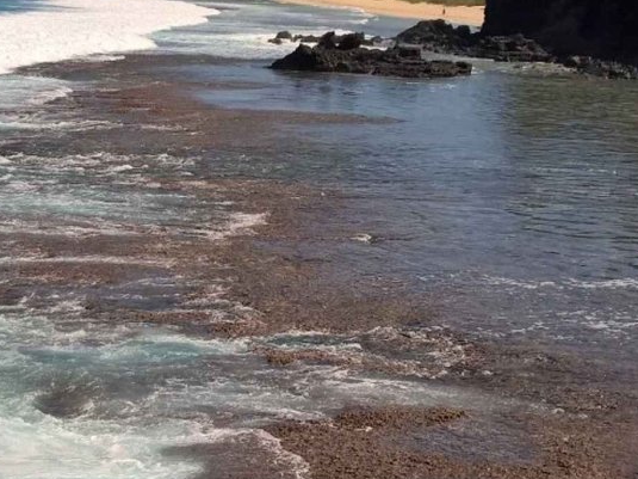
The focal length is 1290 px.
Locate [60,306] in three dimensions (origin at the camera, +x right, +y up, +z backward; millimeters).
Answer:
(-3689, -950, -18137)

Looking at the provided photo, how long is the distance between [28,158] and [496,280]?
44.5 ft

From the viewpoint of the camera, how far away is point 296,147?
3461 centimetres

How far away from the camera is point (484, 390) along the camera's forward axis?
16.0m

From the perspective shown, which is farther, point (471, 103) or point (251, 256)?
point (471, 103)

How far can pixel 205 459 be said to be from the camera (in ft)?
43.8

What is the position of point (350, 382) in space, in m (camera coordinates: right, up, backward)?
(0.37, -1.75, -15.92)

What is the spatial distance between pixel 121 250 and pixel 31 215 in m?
3.12

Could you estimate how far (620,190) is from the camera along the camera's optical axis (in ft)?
99.9

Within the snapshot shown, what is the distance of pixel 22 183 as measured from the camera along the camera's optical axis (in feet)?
88.7

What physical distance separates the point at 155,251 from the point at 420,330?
546 cm

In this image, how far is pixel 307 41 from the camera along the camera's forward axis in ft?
212

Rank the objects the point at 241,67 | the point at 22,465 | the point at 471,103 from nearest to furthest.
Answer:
the point at 22,465, the point at 471,103, the point at 241,67

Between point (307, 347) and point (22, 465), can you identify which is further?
point (307, 347)

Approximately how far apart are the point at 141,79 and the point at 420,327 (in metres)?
33.7

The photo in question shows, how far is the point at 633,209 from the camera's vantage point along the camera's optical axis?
28130mm

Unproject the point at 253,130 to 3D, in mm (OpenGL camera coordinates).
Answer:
(-1932, 3174, -37442)

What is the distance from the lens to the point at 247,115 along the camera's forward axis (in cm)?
4109

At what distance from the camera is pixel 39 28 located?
7699cm

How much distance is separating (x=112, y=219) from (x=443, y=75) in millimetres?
35008

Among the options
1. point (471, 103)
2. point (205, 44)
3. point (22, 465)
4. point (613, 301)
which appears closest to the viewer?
point (22, 465)

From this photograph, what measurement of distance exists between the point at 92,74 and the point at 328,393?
124 ft
